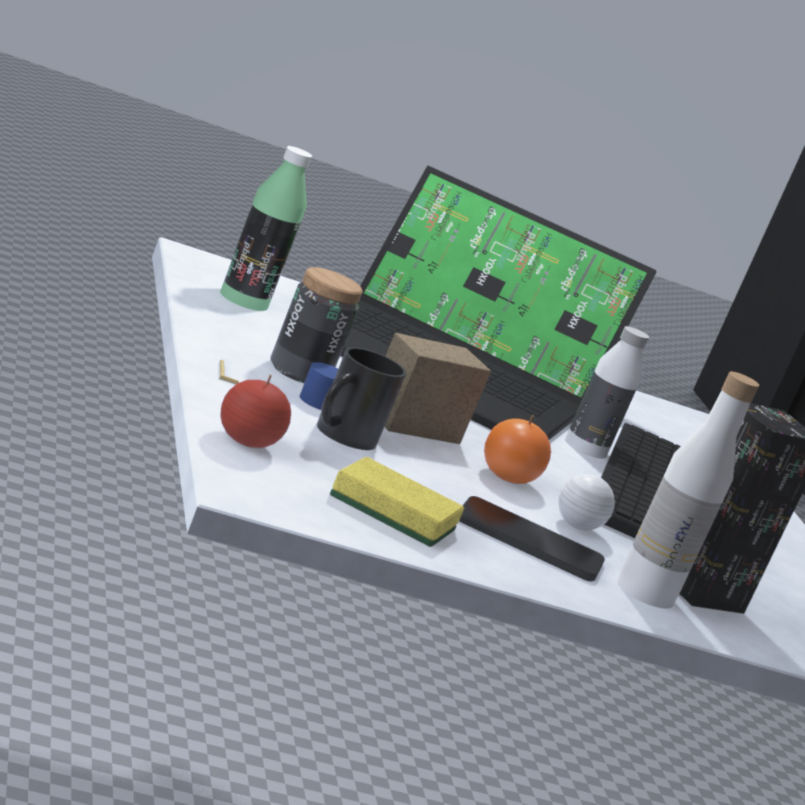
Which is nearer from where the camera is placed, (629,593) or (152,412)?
(629,593)

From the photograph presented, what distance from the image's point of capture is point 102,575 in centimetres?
308.4

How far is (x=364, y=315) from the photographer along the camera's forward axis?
234.7 centimetres

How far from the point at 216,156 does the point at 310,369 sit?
4191 mm

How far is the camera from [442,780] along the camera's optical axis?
9.446ft

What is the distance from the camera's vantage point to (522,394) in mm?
2294

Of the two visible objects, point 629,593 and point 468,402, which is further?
point 468,402

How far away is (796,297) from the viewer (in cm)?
517.5

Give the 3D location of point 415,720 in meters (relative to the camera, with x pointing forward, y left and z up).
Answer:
(3.028, -0.021, -0.496)

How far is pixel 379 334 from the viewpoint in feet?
7.529

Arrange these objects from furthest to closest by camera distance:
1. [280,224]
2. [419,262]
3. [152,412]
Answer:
1. [152,412]
2. [419,262]
3. [280,224]

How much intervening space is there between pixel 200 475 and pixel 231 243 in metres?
3.543

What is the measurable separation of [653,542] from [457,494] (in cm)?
20.9

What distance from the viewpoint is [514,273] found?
2.394 m

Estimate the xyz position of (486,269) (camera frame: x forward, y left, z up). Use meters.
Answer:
(2.399, -0.104, 0.165)

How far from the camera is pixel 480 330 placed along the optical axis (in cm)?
237.9

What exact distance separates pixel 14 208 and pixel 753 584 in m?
3.207
